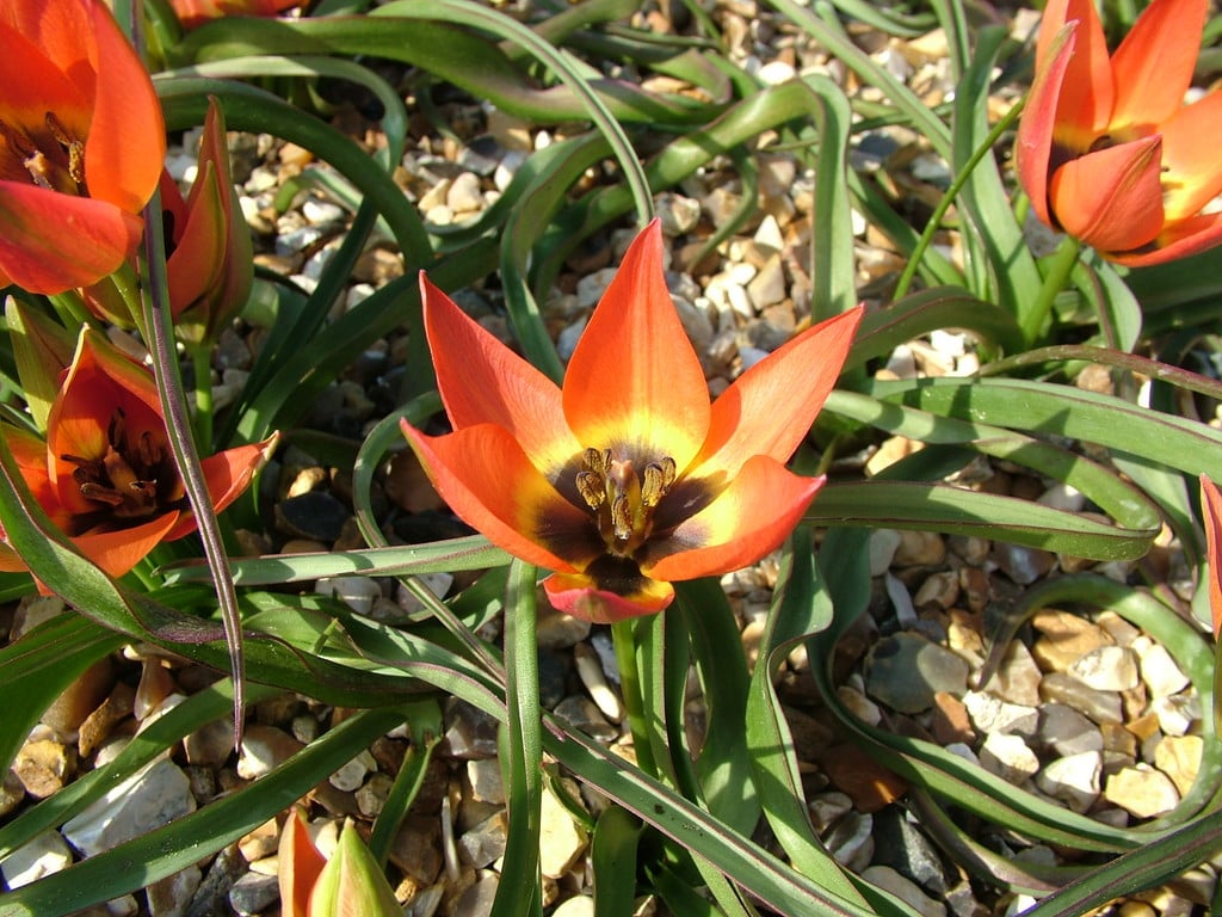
1. Tell me the distance between the camera and the green stem at (x=633, y=693). I need it in centimeters.
Approximately 32.0 centimeters.
2. The pebble at (x=133, y=808) or the point at (x=103, y=190): which one is nearer the camera?
I'd say the point at (x=103, y=190).
3. I need to know if the point at (x=1135, y=124) is closer than 19 centimeters to the camera.
no
4. How far apart, point to point, are the tulip stamen at (x=623, y=497) and the green stem at (x=633, y=693) (centimeters)?
Just about 4.5 centimeters.
5. the depth at the pointed orange petal at (x=637, y=367) (centimeters)?
The camera is 29.9 centimeters from the pointed orange petal at (x=637, y=367).
6. What's the distance from my viewpoint to the tulip stamen at (x=623, y=497) (centimeters)?
Roughly 29.6 centimeters from the viewpoint.
